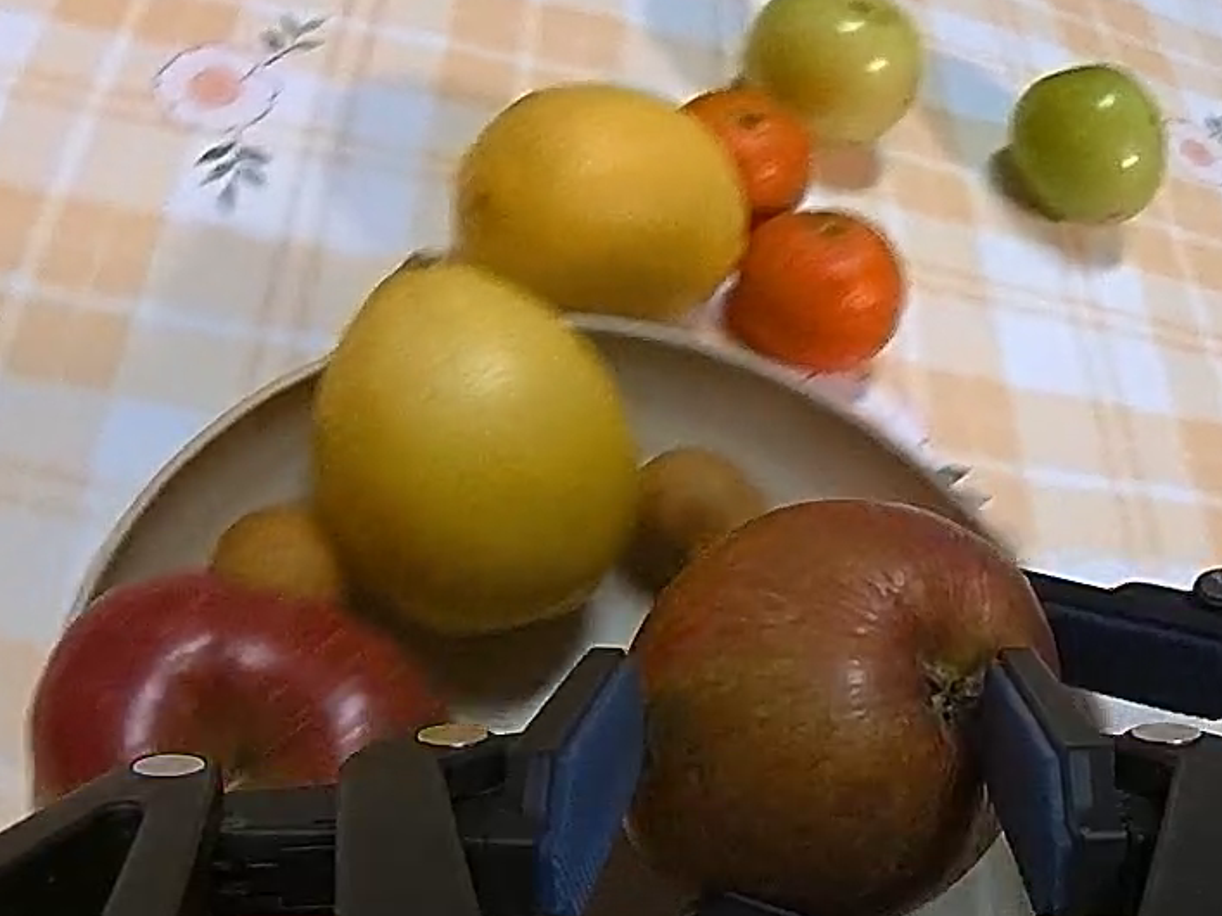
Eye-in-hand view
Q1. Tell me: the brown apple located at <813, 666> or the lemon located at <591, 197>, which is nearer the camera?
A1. the brown apple

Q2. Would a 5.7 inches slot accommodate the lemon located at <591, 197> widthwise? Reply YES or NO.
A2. YES

